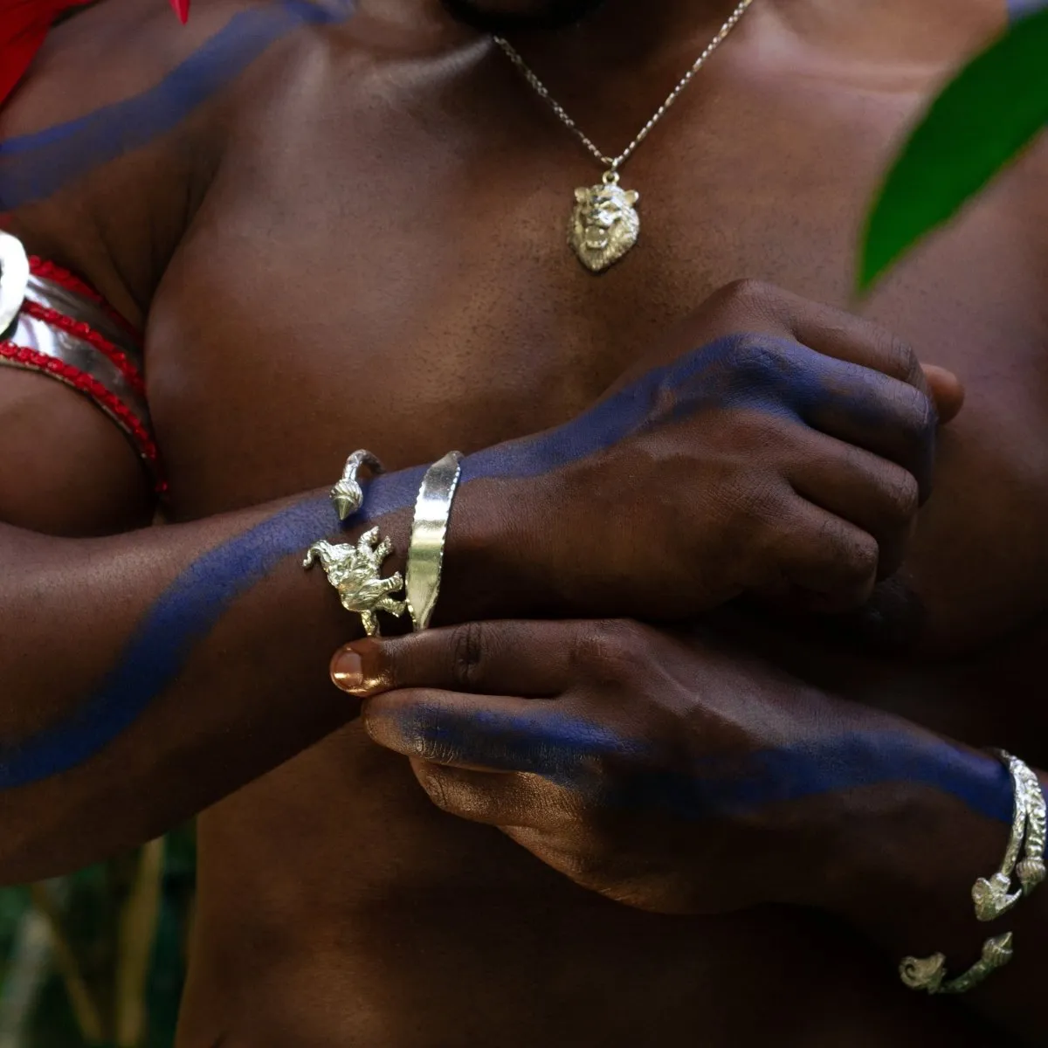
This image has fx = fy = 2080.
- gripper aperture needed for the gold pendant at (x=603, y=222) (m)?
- about 0.024 m
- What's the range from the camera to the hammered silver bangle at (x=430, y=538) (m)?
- about 0.617 m
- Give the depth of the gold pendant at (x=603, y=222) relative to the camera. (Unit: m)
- about 0.709 m
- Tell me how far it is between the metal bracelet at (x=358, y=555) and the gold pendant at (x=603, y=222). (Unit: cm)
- about 16.3 cm
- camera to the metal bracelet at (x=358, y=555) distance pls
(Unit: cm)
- about 61.8 cm
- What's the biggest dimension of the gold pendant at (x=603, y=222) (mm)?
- about 35 mm
